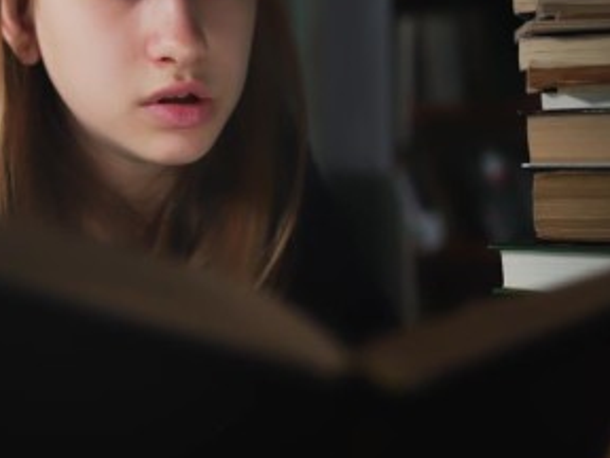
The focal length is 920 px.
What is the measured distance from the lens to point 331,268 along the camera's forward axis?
890 mm

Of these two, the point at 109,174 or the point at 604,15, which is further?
the point at 109,174

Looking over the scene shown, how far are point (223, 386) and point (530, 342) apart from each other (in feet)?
0.30

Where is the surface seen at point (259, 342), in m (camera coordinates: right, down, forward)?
(-0.01, 0.03, 0.25)

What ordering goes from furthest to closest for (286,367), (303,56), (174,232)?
(303,56) > (174,232) > (286,367)

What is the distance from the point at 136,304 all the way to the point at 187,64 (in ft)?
1.24

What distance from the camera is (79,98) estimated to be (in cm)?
65

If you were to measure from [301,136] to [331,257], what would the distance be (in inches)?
5.7

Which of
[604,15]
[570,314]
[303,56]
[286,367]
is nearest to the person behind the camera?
[286,367]

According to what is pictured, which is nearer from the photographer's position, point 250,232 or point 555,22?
point 555,22

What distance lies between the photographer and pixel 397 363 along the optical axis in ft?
0.82

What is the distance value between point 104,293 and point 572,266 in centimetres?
33

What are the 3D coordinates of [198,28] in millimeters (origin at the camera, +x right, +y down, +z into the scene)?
(-72, -134, 608)

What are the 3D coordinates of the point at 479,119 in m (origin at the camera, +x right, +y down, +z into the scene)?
(0.38, -0.24, 2.04)

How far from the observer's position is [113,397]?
272mm

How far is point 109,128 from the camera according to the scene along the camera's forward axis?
641 mm

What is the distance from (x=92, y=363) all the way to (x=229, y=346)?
52mm

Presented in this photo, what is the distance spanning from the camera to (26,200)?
2.37 ft

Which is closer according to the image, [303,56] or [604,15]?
[604,15]

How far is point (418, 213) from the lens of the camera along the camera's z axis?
85.0 inches

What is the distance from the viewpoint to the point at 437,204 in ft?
7.17

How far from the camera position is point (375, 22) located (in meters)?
1.14

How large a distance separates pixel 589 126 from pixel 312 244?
394mm
